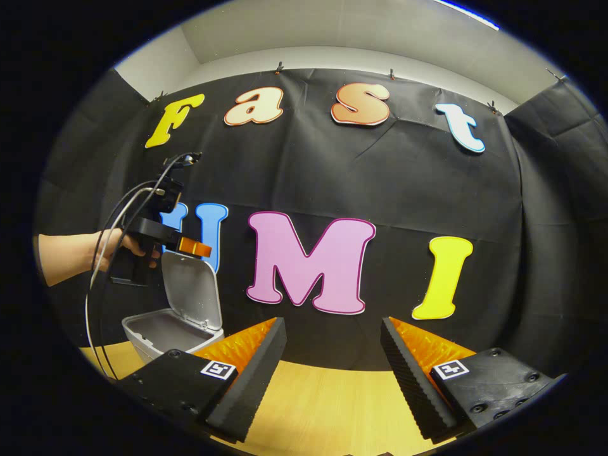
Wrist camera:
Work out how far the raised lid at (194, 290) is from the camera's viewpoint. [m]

Around 0.384 m.

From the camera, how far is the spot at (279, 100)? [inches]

Around 24.0 in.

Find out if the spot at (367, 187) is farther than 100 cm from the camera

No.

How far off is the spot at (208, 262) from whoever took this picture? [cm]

Around 60.6 cm.

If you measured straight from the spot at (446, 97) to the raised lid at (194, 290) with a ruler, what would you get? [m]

Around 1.148 m.

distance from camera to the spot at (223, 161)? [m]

Around 0.613 m.

